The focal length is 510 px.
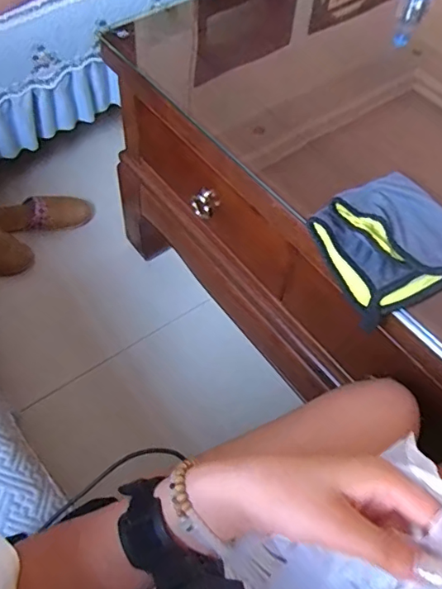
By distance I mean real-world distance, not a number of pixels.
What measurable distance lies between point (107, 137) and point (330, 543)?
1312 millimetres

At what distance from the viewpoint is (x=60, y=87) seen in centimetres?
118.9

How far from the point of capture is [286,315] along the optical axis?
0.81 metres

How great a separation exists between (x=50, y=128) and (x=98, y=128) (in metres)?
0.15

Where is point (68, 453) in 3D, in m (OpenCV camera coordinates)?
(-0.358, 0.372, 1.161)

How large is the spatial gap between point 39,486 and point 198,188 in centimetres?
52.0

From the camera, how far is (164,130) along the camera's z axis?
84.4 centimetres

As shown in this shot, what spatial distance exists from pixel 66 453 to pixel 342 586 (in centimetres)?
99.1

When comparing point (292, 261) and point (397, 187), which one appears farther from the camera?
point (292, 261)

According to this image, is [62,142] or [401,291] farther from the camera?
[62,142]

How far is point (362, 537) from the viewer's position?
0.26 meters

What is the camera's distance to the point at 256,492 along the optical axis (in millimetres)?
282

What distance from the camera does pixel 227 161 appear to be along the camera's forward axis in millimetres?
679

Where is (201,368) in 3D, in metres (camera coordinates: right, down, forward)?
(-0.049, 0.174, 1.202)

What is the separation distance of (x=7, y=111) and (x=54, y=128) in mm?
143

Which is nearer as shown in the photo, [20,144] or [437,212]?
[437,212]

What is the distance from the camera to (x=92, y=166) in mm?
1418

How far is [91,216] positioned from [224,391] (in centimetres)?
55.9

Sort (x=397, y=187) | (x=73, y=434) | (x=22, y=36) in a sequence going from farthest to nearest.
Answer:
(x=73, y=434) > (x=22, y=36) > (x=397, y=187)

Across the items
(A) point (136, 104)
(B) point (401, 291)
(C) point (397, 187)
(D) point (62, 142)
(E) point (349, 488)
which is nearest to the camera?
(E) point (349, 488)

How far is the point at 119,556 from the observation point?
325 mm

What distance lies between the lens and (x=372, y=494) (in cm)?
27.4

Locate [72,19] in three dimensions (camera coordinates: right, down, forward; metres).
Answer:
(-0.317, -0.584, 1.072)
